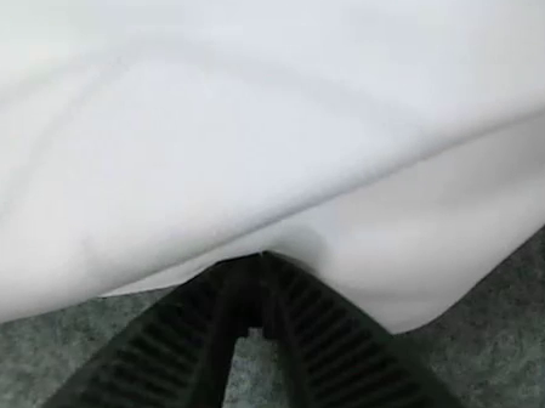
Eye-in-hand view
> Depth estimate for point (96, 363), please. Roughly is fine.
9 centimeters
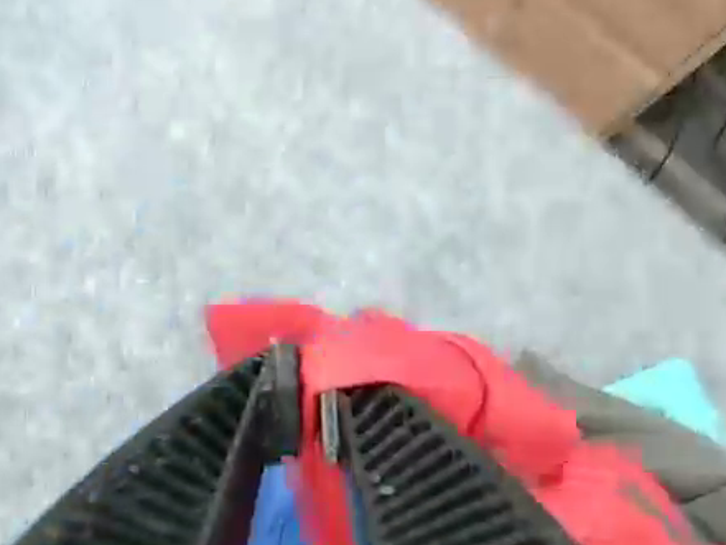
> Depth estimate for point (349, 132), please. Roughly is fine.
36 centimeters
